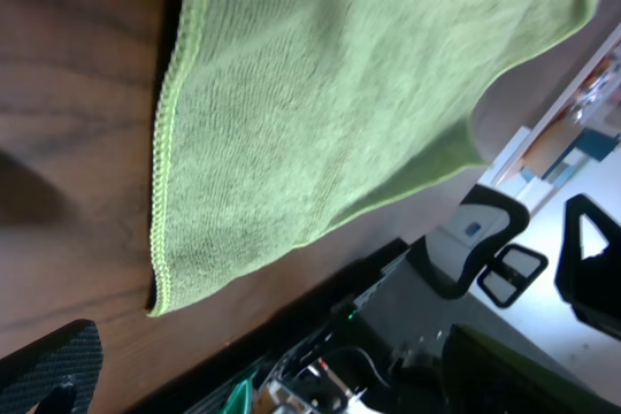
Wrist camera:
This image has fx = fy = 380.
**Describe the move, relative to the hand, that would put the fingertips at the green cloth seen at (322, 90). I need it in centimetres. Just the number. Positive means right and up and forward.**
(2.3, 4.9, 8.5)

